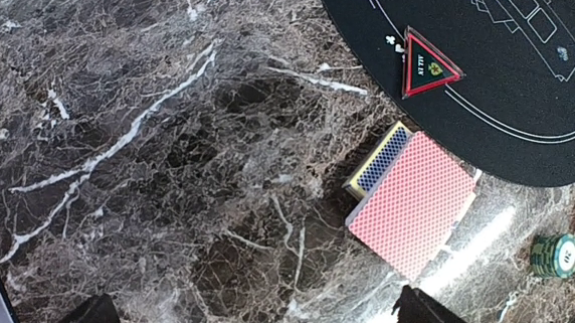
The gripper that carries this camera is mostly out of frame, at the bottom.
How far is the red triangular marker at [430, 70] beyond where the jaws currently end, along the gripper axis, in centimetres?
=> 20.8
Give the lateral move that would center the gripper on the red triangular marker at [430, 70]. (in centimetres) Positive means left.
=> -15.6
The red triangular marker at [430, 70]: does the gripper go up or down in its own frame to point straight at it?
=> up
